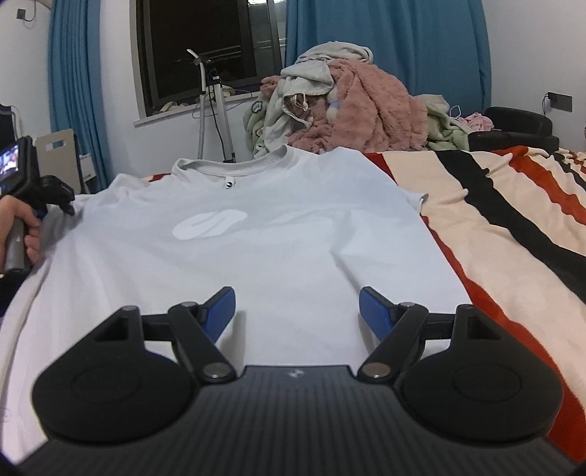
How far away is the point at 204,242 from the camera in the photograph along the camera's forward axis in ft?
0.91

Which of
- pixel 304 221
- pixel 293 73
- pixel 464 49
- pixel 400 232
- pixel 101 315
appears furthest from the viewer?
pixel 464 49

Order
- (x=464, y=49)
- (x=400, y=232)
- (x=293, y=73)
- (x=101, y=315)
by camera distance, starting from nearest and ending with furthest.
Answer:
1. (x=101, y=315)
2. (x=400, y=232)
3. (x=293, y=73)
4. (x=464, y=49)

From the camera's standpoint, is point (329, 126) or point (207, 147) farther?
point (207, 147)

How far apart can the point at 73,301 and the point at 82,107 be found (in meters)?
1.77

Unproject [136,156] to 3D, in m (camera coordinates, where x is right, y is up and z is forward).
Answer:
(-1.056, 0.462, 1.524)

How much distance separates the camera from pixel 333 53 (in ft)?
3.48

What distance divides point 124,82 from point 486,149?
2054 millimetres

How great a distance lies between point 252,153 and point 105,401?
147.1 cm

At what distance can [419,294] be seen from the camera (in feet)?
0.60

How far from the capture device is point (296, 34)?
124.4 cm

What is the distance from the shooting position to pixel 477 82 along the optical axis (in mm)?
1398

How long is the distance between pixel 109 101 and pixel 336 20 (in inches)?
59.75

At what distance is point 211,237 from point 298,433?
266 millimetres

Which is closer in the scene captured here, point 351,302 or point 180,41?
point 351,302

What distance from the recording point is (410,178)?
432 mm

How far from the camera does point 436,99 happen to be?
129.7 cm

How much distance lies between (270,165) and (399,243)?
12.04 inches

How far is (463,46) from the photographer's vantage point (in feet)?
4.19

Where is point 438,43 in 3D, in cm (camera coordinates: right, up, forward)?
(91.3, 118.2, 128.0)

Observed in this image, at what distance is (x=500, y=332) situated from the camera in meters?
0.06

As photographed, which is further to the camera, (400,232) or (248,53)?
(248,53)

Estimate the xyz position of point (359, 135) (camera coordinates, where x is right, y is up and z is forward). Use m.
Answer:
(0.225, 0.329, 0.927)
